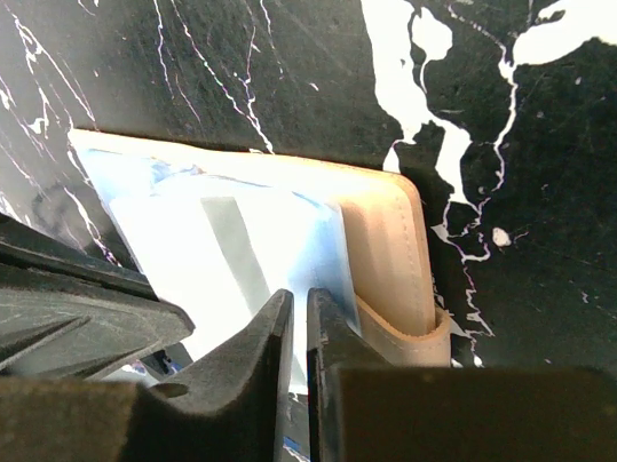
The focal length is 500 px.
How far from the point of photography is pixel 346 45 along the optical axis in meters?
0.097

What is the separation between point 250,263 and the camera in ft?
0.512

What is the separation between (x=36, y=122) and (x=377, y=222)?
7.19 inches

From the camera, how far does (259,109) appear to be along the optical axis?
12.5 cm

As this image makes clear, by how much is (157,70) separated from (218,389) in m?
0.101

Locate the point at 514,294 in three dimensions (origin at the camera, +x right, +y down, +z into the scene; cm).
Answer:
(4.6, 1.4, 11.0)

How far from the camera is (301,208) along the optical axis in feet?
0.417

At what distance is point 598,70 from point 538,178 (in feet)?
0.073

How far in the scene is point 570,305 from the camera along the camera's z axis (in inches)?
4.01

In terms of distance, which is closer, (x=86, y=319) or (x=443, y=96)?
(x=443, y=96)

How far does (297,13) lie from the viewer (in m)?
0.099

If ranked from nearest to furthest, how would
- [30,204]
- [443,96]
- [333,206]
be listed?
[443,96] < [333,206] < [30,204]

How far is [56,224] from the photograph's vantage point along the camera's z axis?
310 millimetres

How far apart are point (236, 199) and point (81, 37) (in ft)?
0.236

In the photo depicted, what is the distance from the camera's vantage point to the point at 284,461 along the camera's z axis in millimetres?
333

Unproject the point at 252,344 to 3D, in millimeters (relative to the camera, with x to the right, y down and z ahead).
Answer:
(-11, 22, 98)

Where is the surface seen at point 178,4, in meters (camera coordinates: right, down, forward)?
(-0.031, -0.054, 0.119)

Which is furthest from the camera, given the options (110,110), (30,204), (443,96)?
(30,204)

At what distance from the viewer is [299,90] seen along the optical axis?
0.369 feet

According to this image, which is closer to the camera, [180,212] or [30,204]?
[180,212]

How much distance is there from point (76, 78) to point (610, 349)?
0.590 feet

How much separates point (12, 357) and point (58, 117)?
0.314 ft

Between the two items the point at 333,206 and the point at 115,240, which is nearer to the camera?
the point at 333,206
